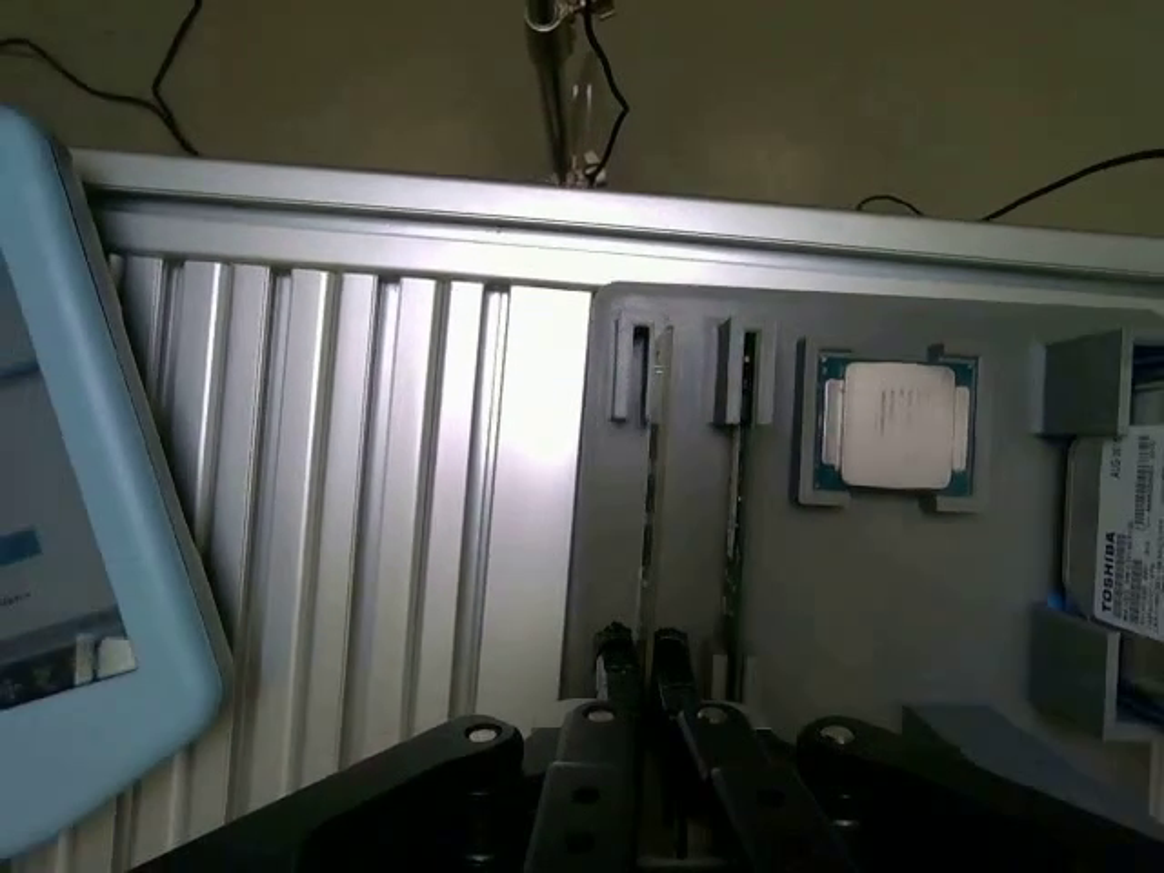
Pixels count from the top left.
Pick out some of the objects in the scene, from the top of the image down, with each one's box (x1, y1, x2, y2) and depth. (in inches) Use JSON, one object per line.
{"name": "light blue tablet device", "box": [0, 107, 229, 858], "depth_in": 8.7}
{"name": "gray plastic tray", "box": [564, 286, 1159, 749], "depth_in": 9.8}

